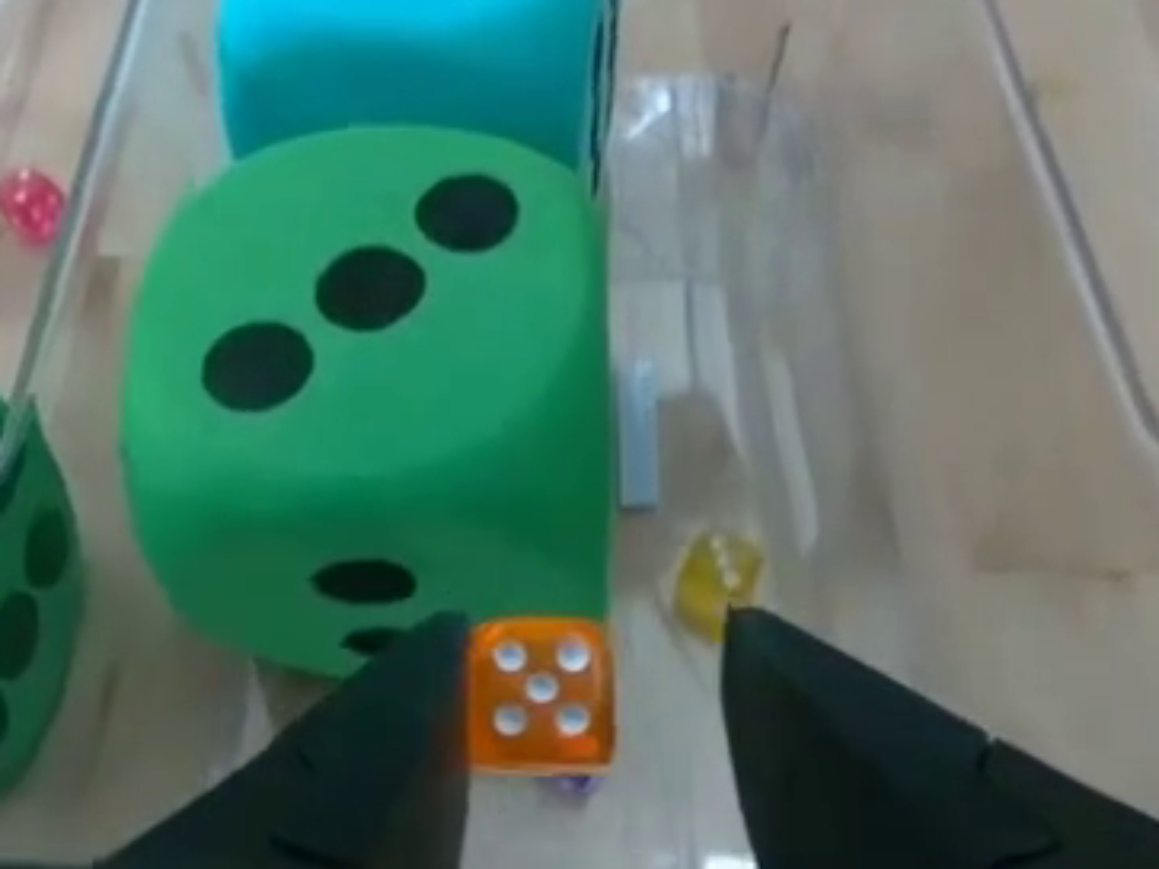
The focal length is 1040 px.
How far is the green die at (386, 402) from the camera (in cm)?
15.5
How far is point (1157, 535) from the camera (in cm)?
22.5
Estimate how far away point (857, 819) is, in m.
0.076
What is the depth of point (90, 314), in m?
0.273
